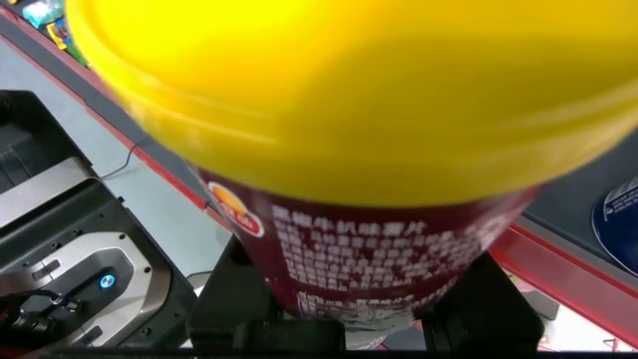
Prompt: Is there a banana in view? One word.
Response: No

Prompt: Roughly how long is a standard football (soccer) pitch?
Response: About 105 metres

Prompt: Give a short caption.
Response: Yellow-lidded snack tub held by a robot gripper

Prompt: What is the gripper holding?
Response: It is holding a dark red container with a yellow lid and white printed text.

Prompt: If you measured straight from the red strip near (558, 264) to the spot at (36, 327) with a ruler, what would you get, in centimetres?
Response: 47.2 centimetres

